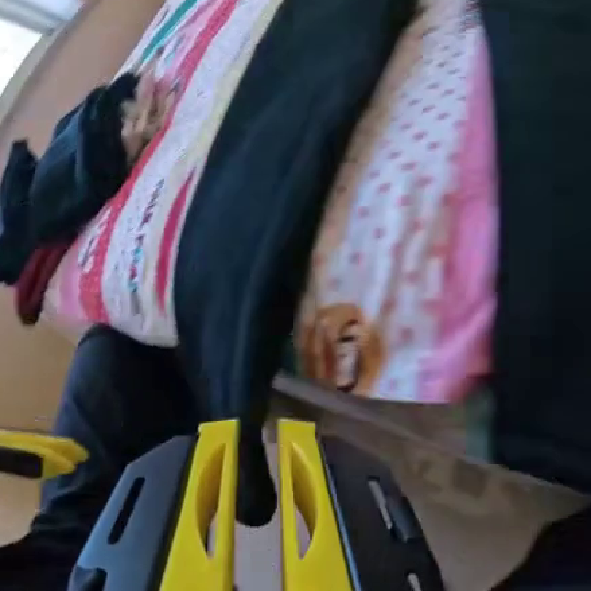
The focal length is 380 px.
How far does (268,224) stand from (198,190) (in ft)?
0.366

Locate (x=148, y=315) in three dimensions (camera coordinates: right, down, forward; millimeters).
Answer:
(-148, 15, 369)

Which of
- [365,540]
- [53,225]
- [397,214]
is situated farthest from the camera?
[53,225]

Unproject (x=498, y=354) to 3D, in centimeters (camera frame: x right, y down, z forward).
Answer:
(8.6, 1.9, 14.8)

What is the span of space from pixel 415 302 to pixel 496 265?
0.136 ft

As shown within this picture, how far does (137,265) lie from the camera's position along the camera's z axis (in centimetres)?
37.8

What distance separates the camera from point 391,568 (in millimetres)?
60

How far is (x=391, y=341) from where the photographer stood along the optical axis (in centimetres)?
18.6

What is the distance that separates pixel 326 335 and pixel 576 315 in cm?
13.0

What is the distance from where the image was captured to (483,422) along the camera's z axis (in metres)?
0.164

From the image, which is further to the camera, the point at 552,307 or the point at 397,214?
the point at 397,214

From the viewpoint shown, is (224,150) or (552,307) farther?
(224,150)

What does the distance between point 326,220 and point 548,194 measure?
0.125 metres

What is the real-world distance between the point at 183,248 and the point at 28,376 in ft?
4.543

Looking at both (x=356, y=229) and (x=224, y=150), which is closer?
(x=356, y=229)

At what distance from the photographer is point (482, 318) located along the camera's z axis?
155 mm

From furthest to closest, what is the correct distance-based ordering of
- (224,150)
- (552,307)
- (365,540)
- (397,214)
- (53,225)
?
1. (53,225)
2. (224,150)
3. (397,214)
4. (552,307)
5. (365,540)

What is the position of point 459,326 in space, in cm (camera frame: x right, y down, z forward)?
(7.2, 1.0, 16.1)

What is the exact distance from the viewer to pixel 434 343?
0.550 feet

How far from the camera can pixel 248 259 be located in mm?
260

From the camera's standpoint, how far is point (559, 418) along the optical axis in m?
0.135

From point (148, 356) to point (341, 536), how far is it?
397mm

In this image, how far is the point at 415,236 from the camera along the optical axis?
0.191 m
